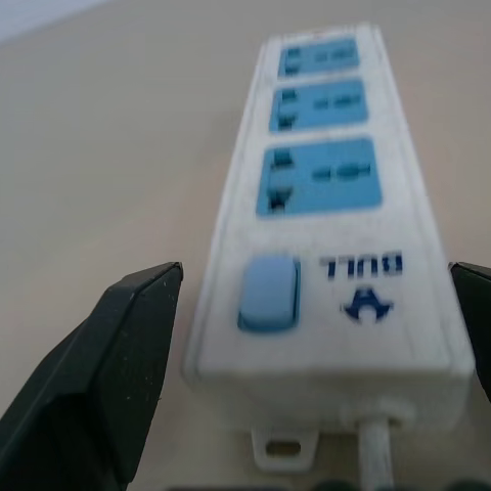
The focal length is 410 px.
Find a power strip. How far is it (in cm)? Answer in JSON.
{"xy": [329, 327], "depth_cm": 7.6}
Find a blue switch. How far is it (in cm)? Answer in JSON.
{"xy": [270, 288], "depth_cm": 8.1}
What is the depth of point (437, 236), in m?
0.09
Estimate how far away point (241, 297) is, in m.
0.08
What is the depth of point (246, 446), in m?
0.10
